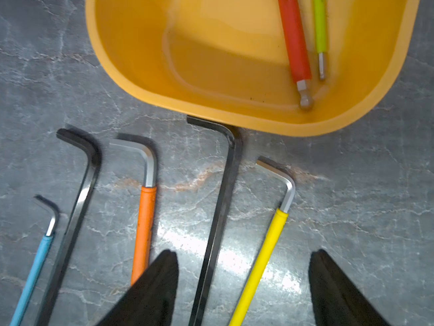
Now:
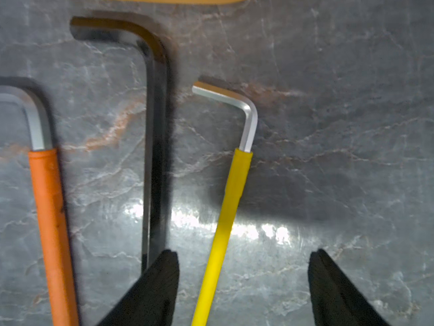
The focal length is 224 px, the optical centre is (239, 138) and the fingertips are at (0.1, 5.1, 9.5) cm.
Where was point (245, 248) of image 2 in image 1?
[273, 281]
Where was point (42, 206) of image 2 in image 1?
[142, 224]
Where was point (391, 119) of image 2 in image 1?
[386, 207]
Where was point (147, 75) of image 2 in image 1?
[228, 151]
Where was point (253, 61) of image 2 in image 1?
[296, 153]
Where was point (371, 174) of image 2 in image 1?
[369, 243]
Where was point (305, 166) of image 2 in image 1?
[323, 228]
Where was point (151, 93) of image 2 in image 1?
[229, 164]
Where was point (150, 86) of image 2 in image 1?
[229, 159]
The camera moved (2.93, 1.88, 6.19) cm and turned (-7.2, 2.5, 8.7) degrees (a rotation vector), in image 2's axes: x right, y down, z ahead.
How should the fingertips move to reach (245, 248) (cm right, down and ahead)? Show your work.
In image 1: (273, 281)
Lens distortion: small
With the camera's turn undone = (273, 281) rotated by (7.2, -2.5, -8.7) degrees = (279, 238)
Disparity in x = 279 - 245 = 34 px
Pixels from centre = 279 - 239 = 40 px
Depth = (focal length * move right - pixels from centre * move ahead) / disparity = (224 * 2.93 - 40 * 6.19) / 34 = (656.32 - 247.6) / 34 = 408.72 / 34 = 12.0 cm
Right of the camera: about 0.3 cm
Down from the camera: about 5.5 cm
From the fingertips = (right, down, depth) - fingertips = (0.3, 5.5, 12.0) - (0.1, 5.1, 9.5) = (0.2, 0.4, 2.5) cm
Would the fingertips close on that exact spot? no
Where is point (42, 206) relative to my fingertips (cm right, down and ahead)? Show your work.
In image 1: (142, 224)
Lens distortion: small
With the camera's turn undone = (142, 224) rotated by (7.2, -2.5, -8.7) degrees = (146, 208)
Disparity in x = 146 - 42 = 104 px
Pixels from centre = 146 - 239 = -93 px
Depth = (focal length * move right - pixels from centre * move ahead) / disparity = (224 * 2.93 - (-93) * 6.19) / 104 = (656.32 - (-575.67)) / 104 = 1231.99 / 104 = 11.8 cm
Right of the camera: about -10.4 cm
Down from the camera: about 3.3 cm
From the fingertips = (right, down, depth) - fingertips = (-10.4, 3.3, 11.8) - (0.1, 5.1, 9.5) = (-10.5, -1.8, 2.3) cm
Would the fingertips close on that exact spot? no
